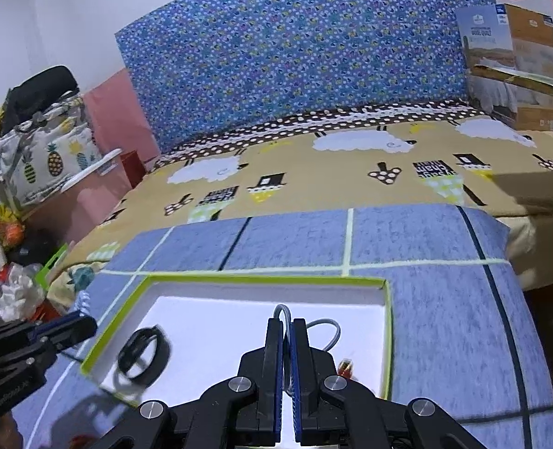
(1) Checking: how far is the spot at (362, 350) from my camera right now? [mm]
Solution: Around 205 mm.
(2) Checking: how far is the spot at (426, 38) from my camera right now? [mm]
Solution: Around 974 mm.
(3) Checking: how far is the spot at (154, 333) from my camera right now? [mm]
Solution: Around 266 mm.
